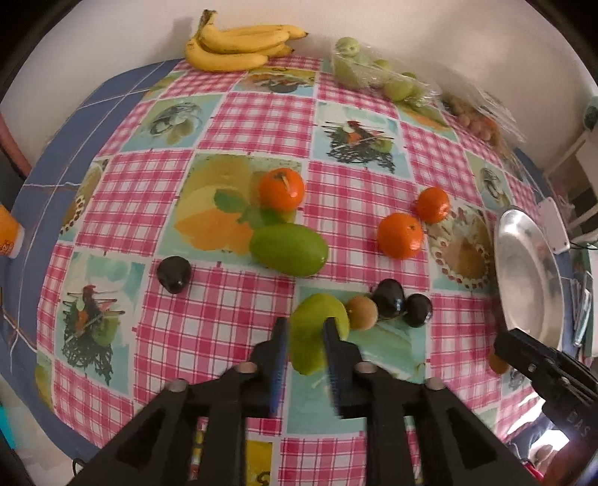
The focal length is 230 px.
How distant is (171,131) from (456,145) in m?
0.408

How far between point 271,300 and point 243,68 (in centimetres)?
37.0

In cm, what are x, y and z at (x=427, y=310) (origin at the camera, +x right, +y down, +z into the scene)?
(9.8, 3.7, 16.0)

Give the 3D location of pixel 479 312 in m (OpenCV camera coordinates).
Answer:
(0.185, 0.052, 0.184)

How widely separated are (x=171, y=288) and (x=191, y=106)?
0.249 metres

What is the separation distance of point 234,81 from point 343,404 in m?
0.393

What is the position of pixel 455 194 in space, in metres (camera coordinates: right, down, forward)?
(0.191, -0.086, 0.231)

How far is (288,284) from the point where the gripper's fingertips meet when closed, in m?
0.045

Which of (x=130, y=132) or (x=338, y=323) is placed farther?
(x=130, y=132)

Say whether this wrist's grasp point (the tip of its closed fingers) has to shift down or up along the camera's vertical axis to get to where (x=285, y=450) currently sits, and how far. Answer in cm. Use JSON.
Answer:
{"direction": "down", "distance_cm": 10.2}

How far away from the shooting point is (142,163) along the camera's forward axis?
0.626ft

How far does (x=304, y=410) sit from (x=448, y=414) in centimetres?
11.5

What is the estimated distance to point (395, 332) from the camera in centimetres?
16.7

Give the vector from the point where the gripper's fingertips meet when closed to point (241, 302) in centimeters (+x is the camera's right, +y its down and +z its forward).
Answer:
(-4.5, -0.6, 3.1)

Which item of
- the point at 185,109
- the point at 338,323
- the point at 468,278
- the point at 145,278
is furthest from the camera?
the point at 185,109

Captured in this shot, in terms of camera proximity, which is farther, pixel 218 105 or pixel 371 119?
pixel 371 119

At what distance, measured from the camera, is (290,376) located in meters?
0.148

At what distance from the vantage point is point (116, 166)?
186 millimetres

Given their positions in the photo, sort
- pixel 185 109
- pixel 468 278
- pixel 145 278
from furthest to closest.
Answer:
pixel 185 109, pixel 468 278, pixel 145 278

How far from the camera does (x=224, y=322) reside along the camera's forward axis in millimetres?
155

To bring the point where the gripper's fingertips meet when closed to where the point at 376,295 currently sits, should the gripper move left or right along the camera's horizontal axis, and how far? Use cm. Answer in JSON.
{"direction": "right", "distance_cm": 5.3}

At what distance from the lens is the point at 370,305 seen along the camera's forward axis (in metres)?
0.150

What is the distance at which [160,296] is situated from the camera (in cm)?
15.4

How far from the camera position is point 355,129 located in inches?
9.49

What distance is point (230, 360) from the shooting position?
146 mm

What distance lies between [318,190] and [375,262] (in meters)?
0.082
